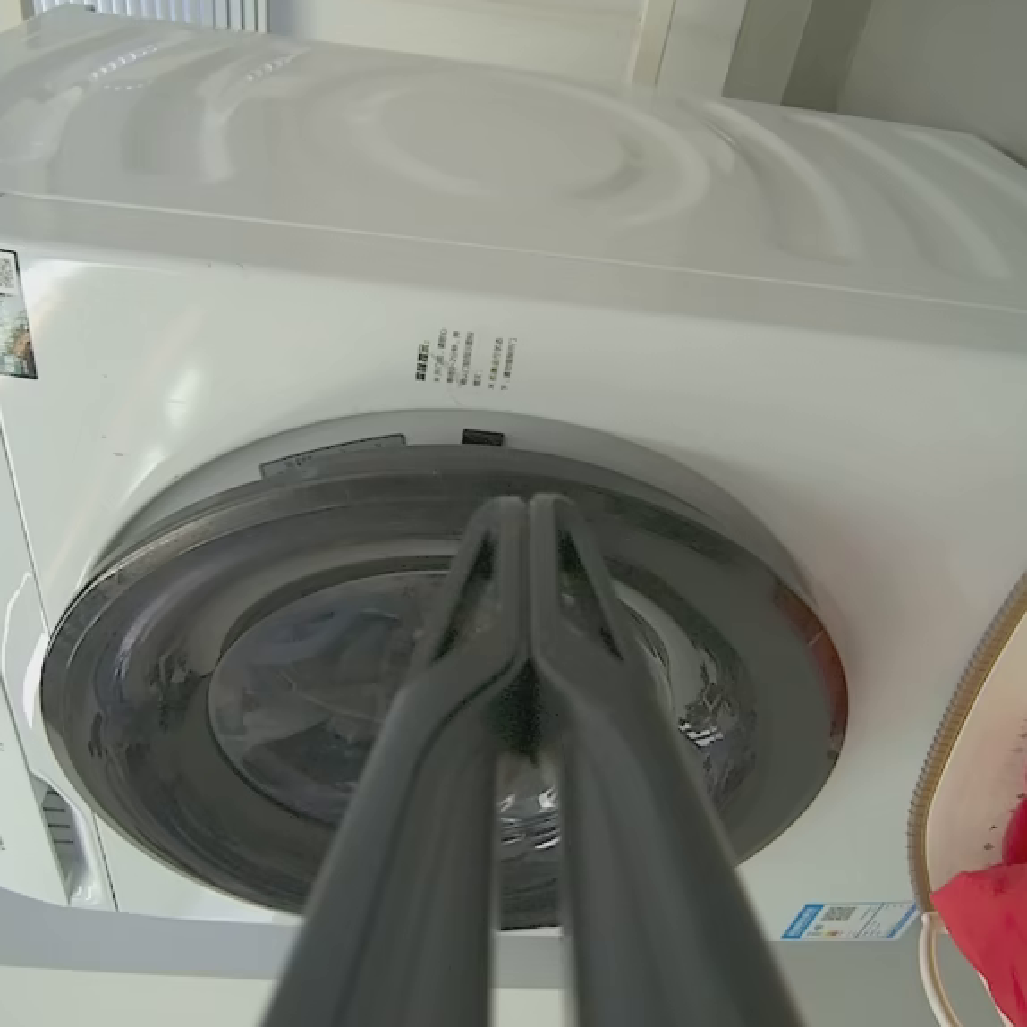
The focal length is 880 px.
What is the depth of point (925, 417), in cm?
44.4
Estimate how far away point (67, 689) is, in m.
0.463
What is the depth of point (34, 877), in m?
0.646
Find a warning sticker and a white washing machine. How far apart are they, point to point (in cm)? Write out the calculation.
Warning sticker: pixel (466, 358), depth ≈ 41.2 cm
White washing machine: pixel (210, 299), depth ≈ 40.0 cm
Gap across the image ≈ 11.8 cm
Depth gap = 41.2 − 40.0 = 1.2 cm
Straight-line distance = √(gap across the image² + depth gap²) = √(11.8² + 1.2²) = 11.9 cm
